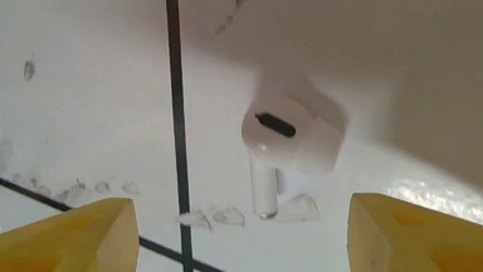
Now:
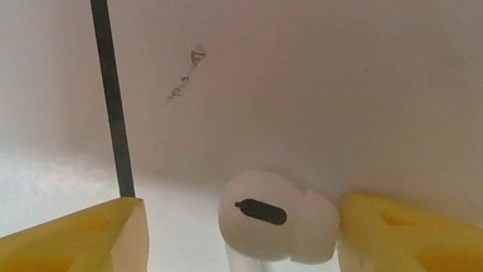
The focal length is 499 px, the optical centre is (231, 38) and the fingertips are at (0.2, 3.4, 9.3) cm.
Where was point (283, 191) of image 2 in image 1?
[297, 114]
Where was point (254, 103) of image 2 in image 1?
[281, 42]
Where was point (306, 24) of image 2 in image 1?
out of view
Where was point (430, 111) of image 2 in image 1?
[422, 61]
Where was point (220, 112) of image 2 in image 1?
[254, 47]
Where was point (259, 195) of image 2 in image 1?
[275, 112]
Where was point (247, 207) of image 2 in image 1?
[264, 119]
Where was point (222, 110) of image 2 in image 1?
[255, 45]
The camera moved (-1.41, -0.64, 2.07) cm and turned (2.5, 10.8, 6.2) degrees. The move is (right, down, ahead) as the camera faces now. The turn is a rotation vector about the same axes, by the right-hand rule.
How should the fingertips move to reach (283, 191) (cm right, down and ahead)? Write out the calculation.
Match in image 1: (297, 114)
Lens distortion: small
Corrected for the turn = (297, 114) rotated by (-2.5, -10.8, -6.2) degrees = (212, 133)
Shift in x = 212 − 283 = -71 px
Pixels from centre = 212 − 231 = -19 px
Depth = (focal length × move right − pixels from centre × move ahead) / shift = (499 × (-1.41) − (-19) × 2.07) / (-71) = (-703.59 − (-39.33)) / (-71) = -664.26 / (-71) = 9.4 cm
Right of the camera = (x − centre x) × depth / focal length = (283 − 231) × 9.4 / 499 = 1.0 cm
Down from the camera = (y − centre y) × depth / focal length = (191 − 38) × 9.4 / 499 = 2.9 cm
From the fingertips = (right, down, depth) − fingertips = (1.0, 2.9, 9.4) − (0.2, 3.4, 9.3) = (0.8, -0.5, 0.1) cm
Between the fingers? yes
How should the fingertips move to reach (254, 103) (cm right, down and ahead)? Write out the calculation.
Match in image 1: (281, 42)
Lens distortion: small
Corrected for the turn = (281, 42) rotated by (-2.5, -10.8, -6.2) degrees = (188, 63)
Shift in x = 188 − 254 = -66 px
Pixels from centre = 188 − 231 = -43 px
Depth = (focal length × move right − pixels from centre × move ahead) / shift = (499 × (-1.41) − (-43) × 2.07) / (-66) = (-703.59 − (-89.01)) / (-66) = -614.58 / (-66) = 9.3 cm
Right of the camera = (x − centre x) × depth / focal length = (254 − 231) × 9.3 / 499 = 0.4 cm
Down from the camera = (y − centre y) × depth / focal length = (103 − 38) × 9.3 / 499 = 1.2 cm
From the fingertips = (right, down, depth) − fingertips = (0.4, 1.2, 9.3) − (0.2, 3.4, 9.3) = (0.2, -2.2, 0.0) cm
Between the fingers? no
